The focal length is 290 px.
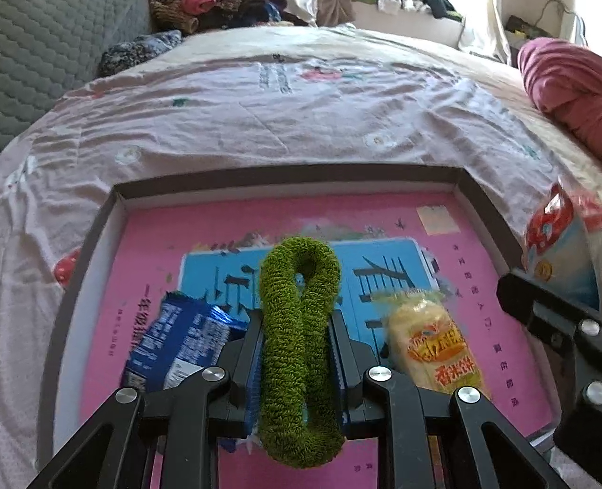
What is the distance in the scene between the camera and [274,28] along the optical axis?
3.382 feet

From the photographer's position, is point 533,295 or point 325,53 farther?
point 325,53

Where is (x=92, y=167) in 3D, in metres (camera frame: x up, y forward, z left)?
(0.087, 0.261, 0.236)

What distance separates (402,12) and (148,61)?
219.9 centimetres

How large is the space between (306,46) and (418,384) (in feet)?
2.928

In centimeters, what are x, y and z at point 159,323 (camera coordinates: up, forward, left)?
(-4.1, 13.5, 7.3)

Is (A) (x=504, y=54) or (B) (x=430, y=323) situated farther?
(A) (x=504, y=54)

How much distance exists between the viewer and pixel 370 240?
0.669ft

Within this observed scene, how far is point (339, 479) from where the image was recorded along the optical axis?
10.6 centimetres

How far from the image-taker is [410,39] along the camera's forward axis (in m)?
0.988

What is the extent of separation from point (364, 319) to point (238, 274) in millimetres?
83

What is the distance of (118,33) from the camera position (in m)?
0.719

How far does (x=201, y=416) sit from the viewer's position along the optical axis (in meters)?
0.061

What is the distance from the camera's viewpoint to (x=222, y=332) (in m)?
0.133

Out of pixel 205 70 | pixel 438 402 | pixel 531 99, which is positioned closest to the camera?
pixel 438 402

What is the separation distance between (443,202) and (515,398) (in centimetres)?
16.8

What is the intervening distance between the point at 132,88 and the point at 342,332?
57.8 cm

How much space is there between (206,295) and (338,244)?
95 millimetres

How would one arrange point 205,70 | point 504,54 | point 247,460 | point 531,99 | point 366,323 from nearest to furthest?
1. point 247,460
2. point 366,323
3. point 205,70
4. point 531,99
5. point 504,54

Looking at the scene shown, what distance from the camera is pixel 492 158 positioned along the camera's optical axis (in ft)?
0.926

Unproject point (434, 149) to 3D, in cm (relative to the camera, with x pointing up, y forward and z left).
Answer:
(10.2, 27.9, -14.4)

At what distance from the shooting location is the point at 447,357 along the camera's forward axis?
0.121 m

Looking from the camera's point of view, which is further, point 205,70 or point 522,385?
point 205,70
